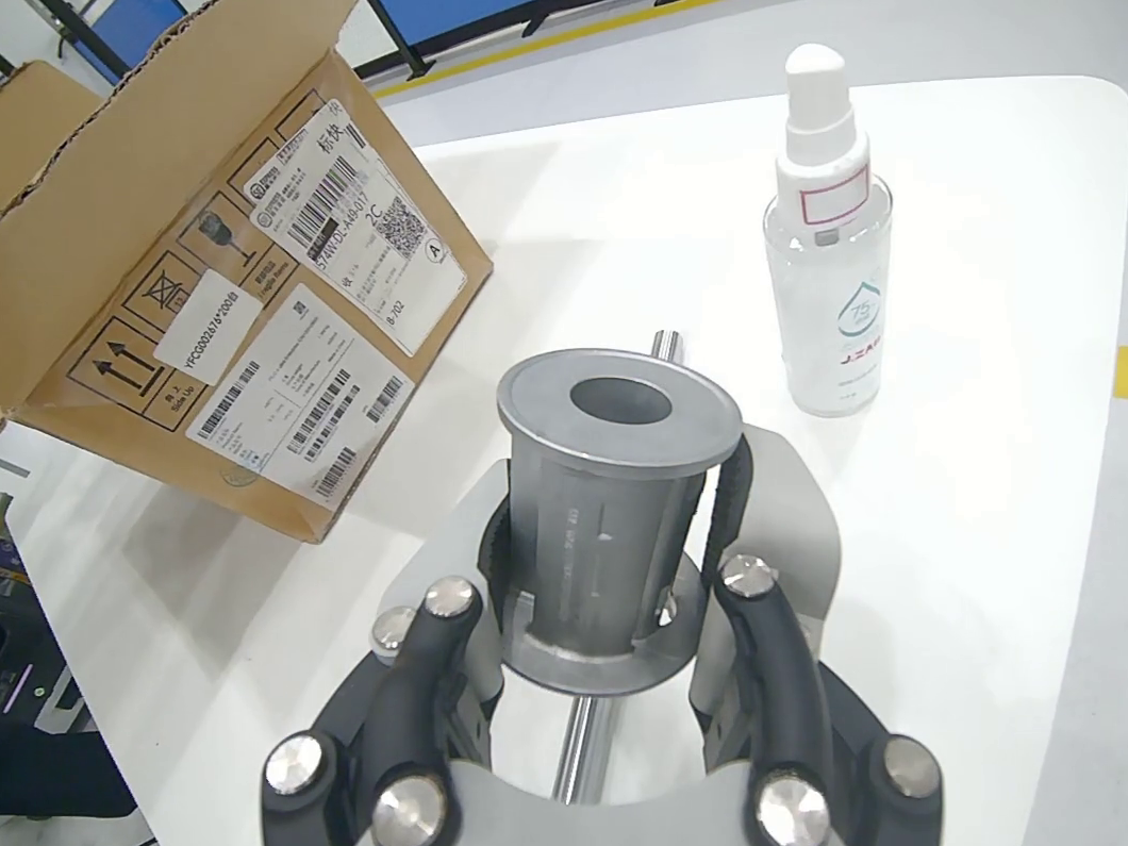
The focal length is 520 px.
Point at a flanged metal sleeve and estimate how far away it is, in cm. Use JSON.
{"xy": [610, 508], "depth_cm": 9.1}
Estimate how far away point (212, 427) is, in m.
0.253
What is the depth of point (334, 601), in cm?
28.9
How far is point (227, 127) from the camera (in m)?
0.214
